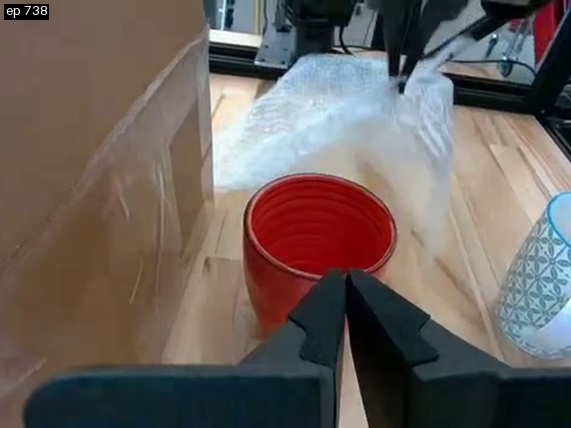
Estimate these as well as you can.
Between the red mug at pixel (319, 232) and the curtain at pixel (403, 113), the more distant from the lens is the curtain.
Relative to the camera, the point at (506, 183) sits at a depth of 17.4 inches.
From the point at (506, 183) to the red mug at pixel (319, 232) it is 11.9 inches.
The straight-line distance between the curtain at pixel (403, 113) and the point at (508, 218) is 6.9 inches.
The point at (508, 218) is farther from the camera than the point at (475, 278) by 2.5 inches.
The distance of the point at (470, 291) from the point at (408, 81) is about 7.4 inches.
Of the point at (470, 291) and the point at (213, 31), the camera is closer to the point at (470, 291).
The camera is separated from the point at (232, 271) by 12.7 inches.
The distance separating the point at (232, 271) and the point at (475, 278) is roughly 8.4 inches.
